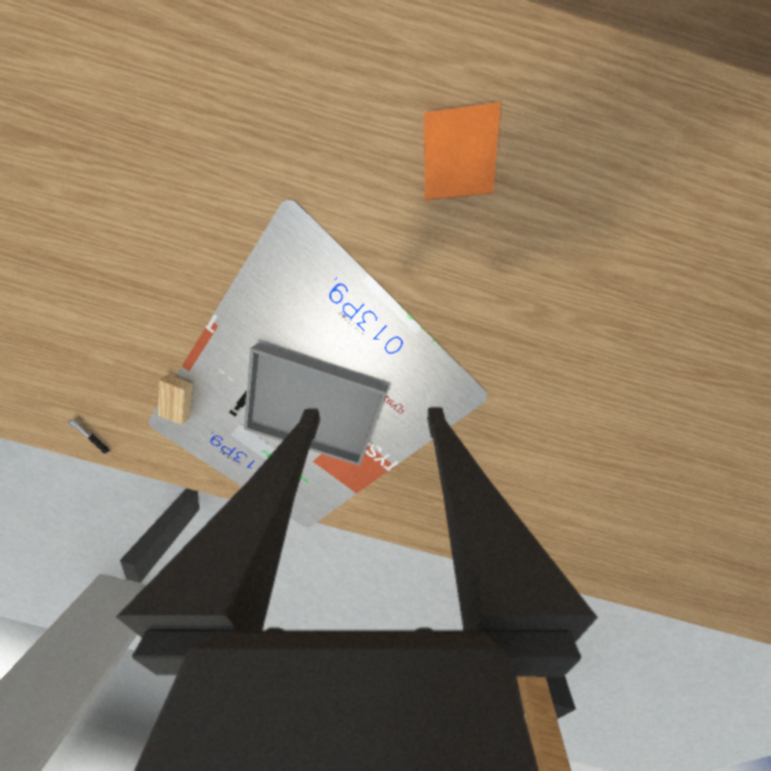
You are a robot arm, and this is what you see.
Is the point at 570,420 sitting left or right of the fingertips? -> right
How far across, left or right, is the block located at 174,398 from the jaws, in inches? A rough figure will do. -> left by 10
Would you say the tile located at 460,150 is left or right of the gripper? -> right
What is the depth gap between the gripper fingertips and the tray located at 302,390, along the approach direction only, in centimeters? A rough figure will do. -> 16
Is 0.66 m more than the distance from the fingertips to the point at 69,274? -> yes
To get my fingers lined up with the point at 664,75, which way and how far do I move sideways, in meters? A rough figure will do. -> right by 0.20
